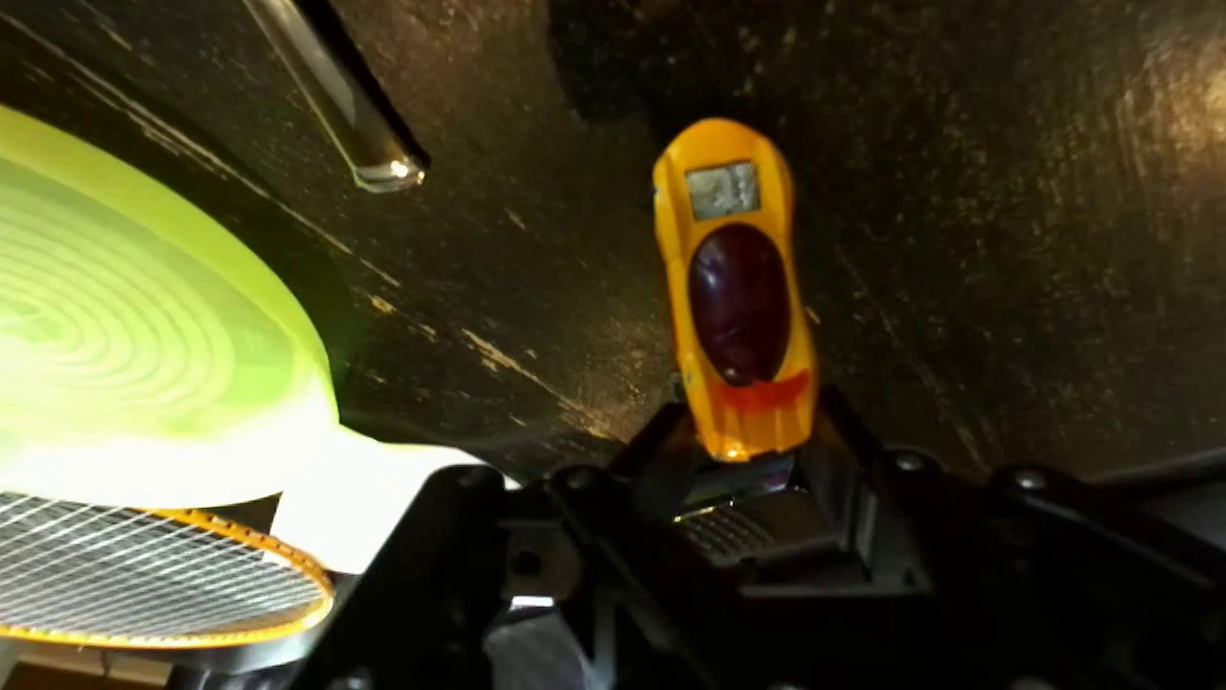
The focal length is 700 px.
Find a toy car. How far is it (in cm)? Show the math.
Location: (737, 288)
Edges: (711, 119), (759, 453)
Apparent span = sqrt((759 - 711)^2 + (453 - 119)^2) = 337 px
Actual span: about 6.9 cm
Depth = focal length * actual span / apparent span = 700 * 6.9 / 337 = 14.3 cm
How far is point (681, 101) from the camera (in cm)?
15.4
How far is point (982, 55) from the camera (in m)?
0.146
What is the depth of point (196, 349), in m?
0.216
